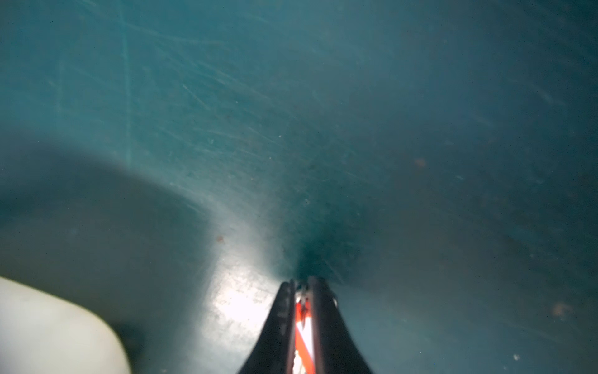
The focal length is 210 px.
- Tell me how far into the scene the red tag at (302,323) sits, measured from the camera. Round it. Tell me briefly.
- About 9 centimeters.
